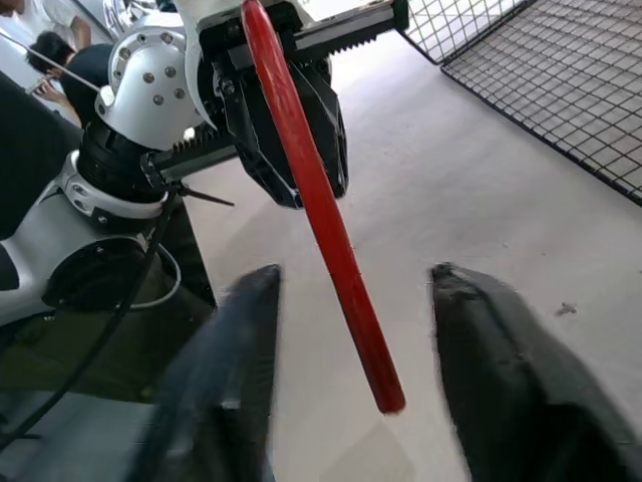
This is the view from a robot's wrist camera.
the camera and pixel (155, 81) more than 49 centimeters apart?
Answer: No
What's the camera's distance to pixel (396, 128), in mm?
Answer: About 361 millimeters
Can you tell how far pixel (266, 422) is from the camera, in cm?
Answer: About 7.3 centimeters
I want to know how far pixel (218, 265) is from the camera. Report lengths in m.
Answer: About 0.407 meters
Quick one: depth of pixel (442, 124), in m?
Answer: About 0.327 meters
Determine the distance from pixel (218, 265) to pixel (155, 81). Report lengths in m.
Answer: About 0.227 meters
